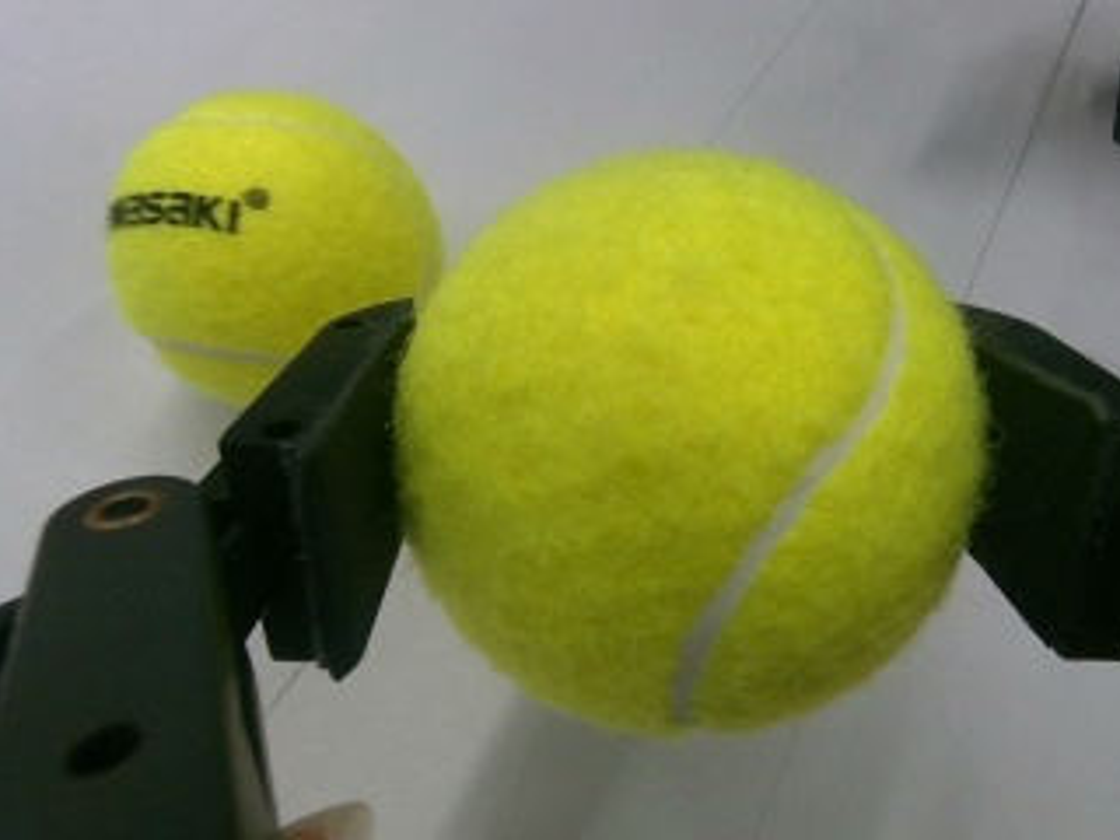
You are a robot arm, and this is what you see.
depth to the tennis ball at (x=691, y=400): 7.0 centimetres
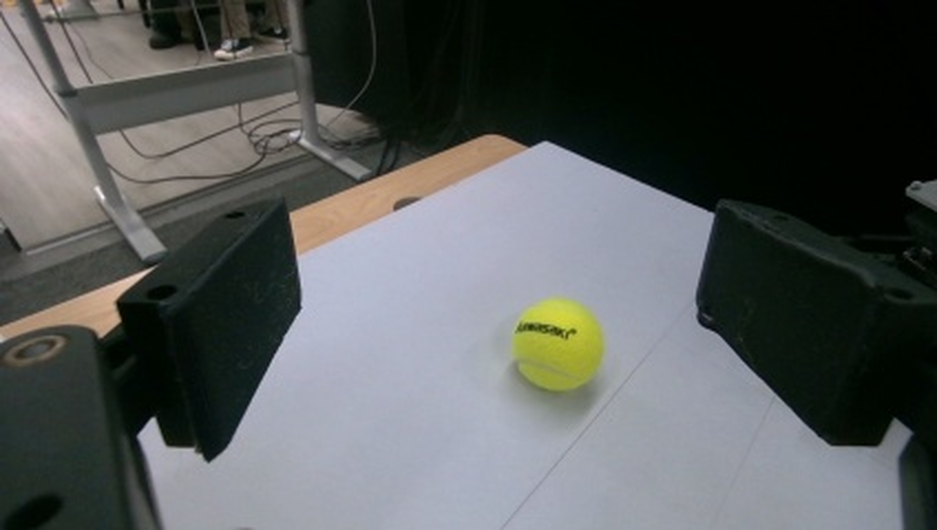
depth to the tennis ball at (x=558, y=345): 32.5 centimetres
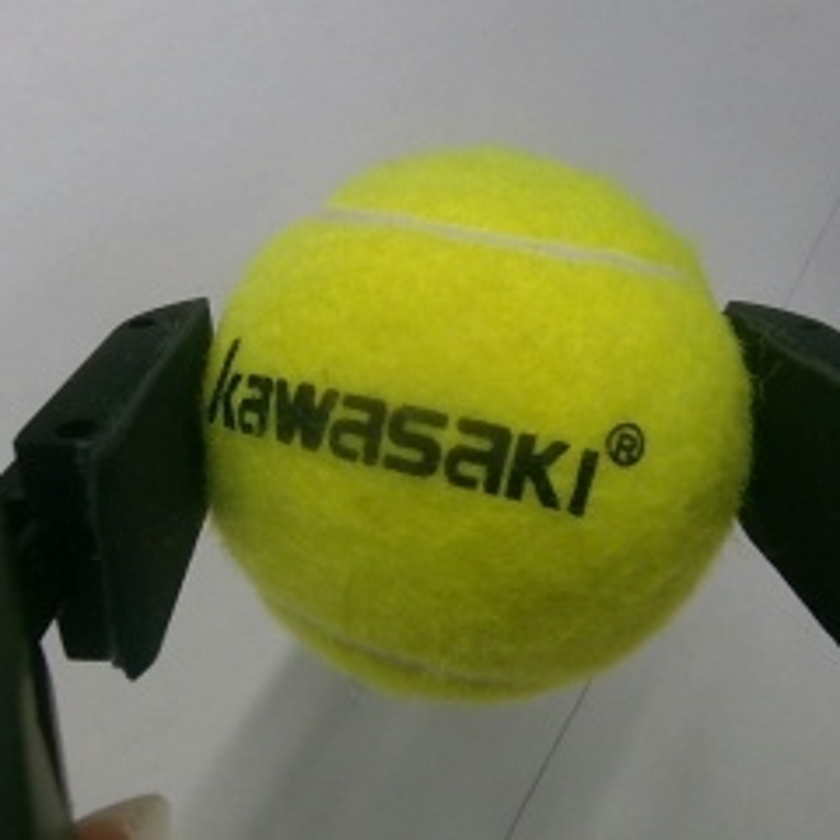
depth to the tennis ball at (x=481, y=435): 8.3 centimetres
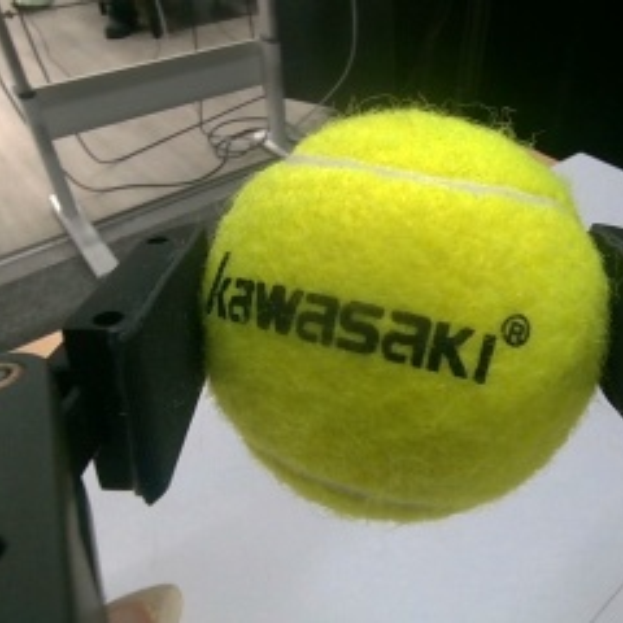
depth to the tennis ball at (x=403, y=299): 8.4 centimetres
